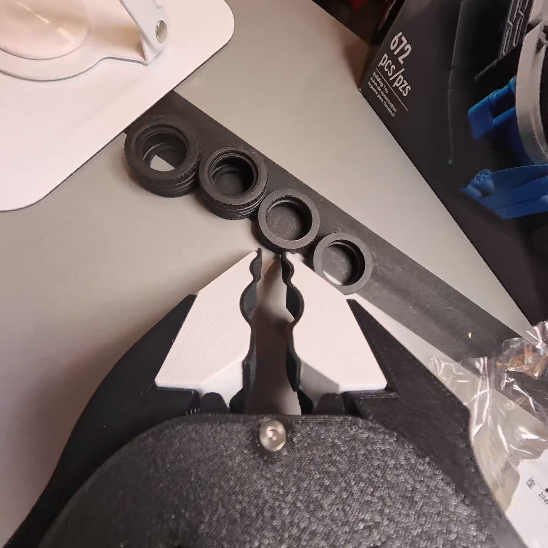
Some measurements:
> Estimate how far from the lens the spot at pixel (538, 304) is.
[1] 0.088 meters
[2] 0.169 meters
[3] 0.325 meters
[2]
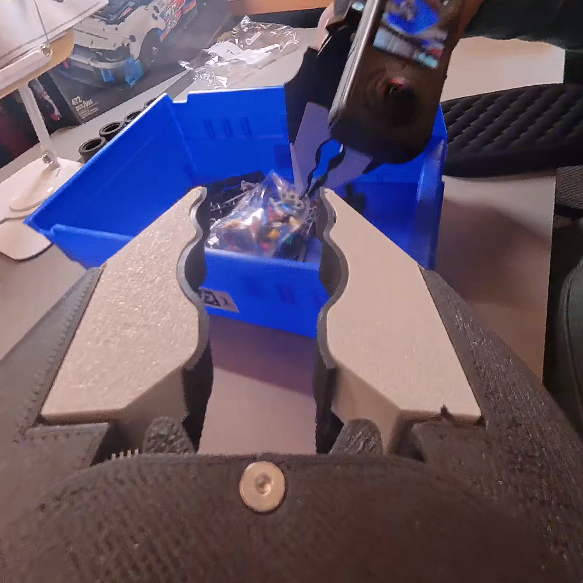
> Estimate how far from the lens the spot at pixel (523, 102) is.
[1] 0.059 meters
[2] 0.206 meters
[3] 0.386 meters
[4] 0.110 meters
[3]
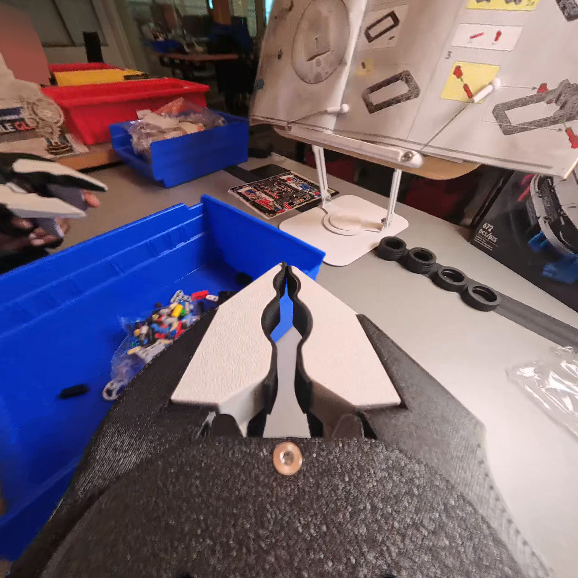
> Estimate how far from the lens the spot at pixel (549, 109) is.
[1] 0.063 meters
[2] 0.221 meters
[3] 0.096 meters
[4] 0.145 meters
[2]
